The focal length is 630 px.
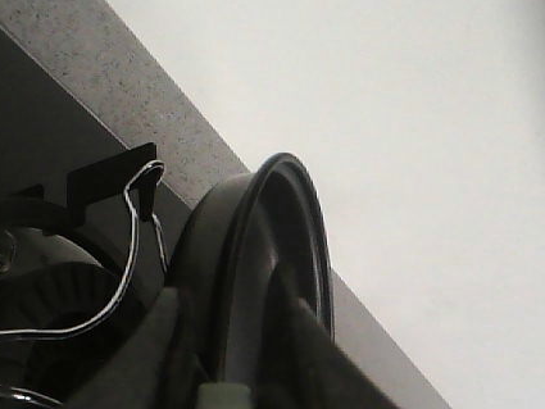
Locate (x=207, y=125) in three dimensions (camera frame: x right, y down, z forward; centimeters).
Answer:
(-5.4, -6.5, 51.2)

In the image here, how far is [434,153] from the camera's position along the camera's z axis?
1.788 ft

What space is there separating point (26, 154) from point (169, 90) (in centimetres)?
17.9

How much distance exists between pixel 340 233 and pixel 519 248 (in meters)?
0.187

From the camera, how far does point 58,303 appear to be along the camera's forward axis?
24.8cm

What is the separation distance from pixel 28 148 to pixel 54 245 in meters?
0.056

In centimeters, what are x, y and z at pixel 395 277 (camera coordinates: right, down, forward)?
(14.0, 8.3, 72.8)

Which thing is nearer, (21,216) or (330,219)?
(21,216)

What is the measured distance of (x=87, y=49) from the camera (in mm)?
384

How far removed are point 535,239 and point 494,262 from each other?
5.5 cm

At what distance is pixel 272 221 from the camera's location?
245mm

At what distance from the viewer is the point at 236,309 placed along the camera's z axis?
21.1 cm

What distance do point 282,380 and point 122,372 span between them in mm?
27

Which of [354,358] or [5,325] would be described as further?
[354,358]

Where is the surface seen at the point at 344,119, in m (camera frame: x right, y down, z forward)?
(0.058, -0.068, 0.511)

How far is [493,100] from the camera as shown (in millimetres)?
493

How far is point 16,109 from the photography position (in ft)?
1.010

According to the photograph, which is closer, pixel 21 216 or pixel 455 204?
pixel 21 216

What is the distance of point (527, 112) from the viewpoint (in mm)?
504

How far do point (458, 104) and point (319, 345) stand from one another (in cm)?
43.3

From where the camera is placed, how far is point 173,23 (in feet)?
1.419

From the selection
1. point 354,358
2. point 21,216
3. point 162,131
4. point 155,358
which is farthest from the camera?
point 354,358

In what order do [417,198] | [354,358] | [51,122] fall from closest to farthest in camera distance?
1. [51,122]
2. [417,198]
3. [354,358]
